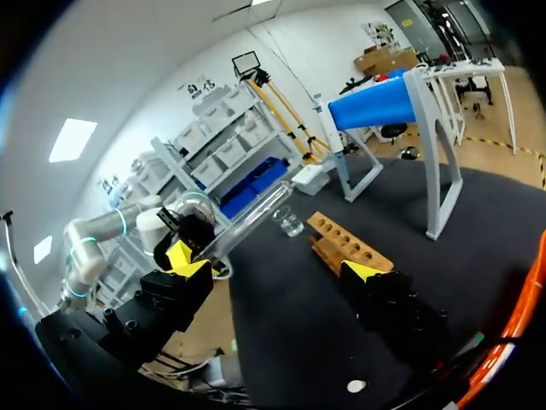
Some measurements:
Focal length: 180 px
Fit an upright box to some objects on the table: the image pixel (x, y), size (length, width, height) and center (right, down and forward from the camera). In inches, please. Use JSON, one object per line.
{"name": "wooden test tube rack", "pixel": [336, 245], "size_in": [8.7, 2.7, 3.4], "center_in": [5.4, 3.9, 12.4]}

